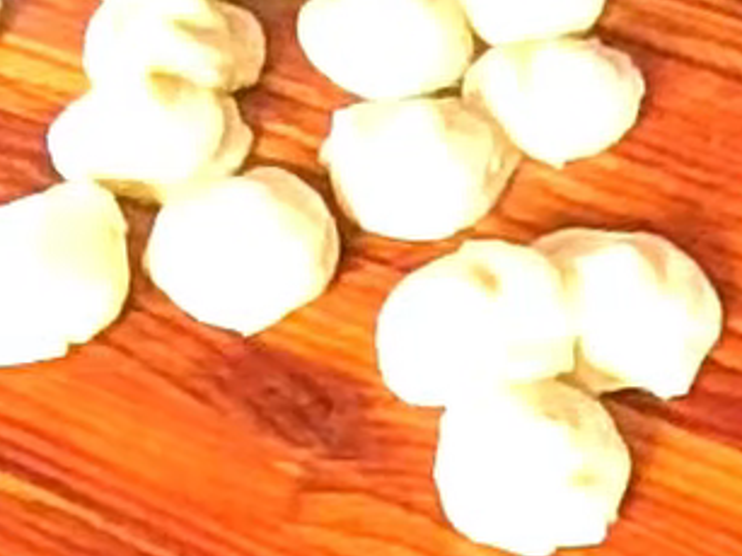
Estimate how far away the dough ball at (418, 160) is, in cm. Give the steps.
Opposite edges: (320, 161), (518, 161)
Actual size ≈ 9.2 cm
Apparent size = 518 − 320 = 198 px
Focal length ≈ 1700 px
Depth = focal length × actual size / apparent size = 1700 × 9.2 / 198 = 79.0 cm
